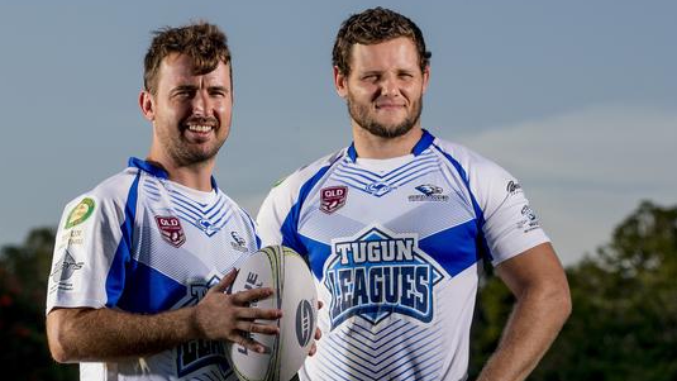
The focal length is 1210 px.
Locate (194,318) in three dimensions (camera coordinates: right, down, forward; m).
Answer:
(-0.67, 0.59, 5.61)

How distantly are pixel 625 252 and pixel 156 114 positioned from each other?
5748 centimetres

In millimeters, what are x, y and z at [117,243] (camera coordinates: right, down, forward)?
(-1061, 255, 5798)

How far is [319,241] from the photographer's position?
21.4 ft

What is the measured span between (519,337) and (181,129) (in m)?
2.03

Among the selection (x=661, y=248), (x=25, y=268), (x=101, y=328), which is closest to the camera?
(x=101, y=328)

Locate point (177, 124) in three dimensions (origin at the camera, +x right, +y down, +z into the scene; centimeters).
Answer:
(-81, -33, 612)

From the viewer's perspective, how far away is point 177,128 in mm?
6122

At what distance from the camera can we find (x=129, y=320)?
18.6ft

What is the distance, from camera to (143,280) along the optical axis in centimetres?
588

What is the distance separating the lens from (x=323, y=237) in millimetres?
6511

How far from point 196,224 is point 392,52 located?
142cm

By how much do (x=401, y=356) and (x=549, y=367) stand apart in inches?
1285

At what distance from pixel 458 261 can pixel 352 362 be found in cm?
78

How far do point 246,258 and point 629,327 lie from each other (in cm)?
3591

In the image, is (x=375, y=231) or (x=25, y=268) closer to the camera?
(x=375, y=231)

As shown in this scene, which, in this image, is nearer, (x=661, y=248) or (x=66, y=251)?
(x=66, y=251)

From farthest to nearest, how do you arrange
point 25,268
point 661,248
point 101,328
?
point 661,248, point 25,268, point 101,328

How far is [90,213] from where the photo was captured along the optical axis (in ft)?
19.1

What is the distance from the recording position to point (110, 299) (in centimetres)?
575

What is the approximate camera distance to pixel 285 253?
5975mm

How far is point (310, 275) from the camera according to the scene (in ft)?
20.1
